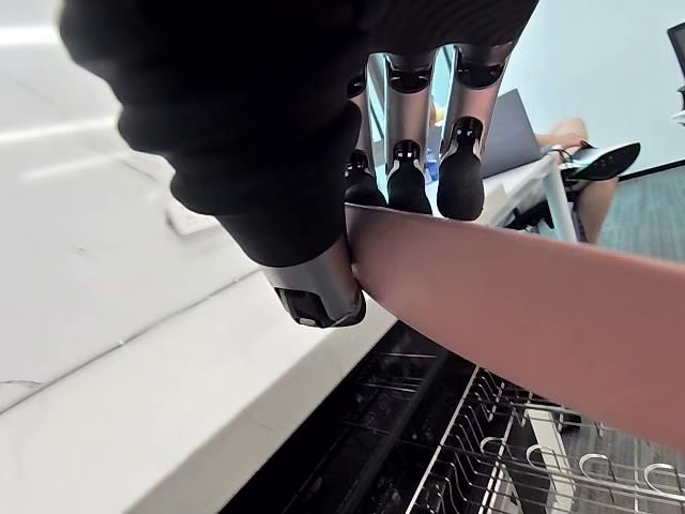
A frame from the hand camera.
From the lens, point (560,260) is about 0.050 m away.
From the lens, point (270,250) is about 0.060 m away.
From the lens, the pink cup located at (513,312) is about 0.055 m away.
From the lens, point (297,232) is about 0.057 m away.
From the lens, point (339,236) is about 0.065 m away.
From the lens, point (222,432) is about 0.131 m away.
